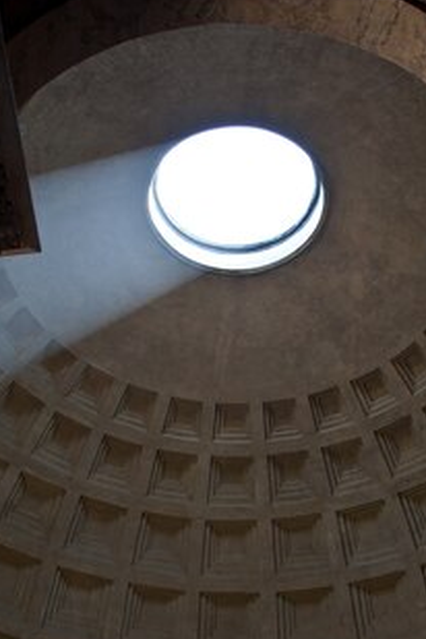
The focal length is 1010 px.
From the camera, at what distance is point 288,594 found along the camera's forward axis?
70.0 ft

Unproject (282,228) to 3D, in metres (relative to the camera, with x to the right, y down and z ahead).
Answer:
(1.44, -1.86, 21.49)

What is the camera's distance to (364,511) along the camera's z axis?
69.6ft

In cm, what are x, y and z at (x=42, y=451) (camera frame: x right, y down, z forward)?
(-353, 273, 2079)

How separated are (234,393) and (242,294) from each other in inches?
84.1

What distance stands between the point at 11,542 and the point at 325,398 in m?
7.19

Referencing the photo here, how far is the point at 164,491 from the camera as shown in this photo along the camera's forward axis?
2171 centimetres

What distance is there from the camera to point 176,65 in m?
17.7

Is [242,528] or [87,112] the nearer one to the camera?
[87,112]

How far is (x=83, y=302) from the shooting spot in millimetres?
20600

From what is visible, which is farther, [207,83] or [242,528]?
[242,528]

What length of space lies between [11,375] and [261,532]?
631 cm

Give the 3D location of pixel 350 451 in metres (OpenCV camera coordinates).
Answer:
(2.91, 2.79, 21.27)

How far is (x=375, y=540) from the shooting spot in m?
21.1

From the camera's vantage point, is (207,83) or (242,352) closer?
(207,83)

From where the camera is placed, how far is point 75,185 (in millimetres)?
19620

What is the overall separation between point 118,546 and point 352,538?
5009 millimetres

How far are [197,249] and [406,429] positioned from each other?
18.7ft

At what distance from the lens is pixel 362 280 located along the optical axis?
66.5 feet

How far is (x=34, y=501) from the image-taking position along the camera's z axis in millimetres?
21033

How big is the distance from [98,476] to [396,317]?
702 cm
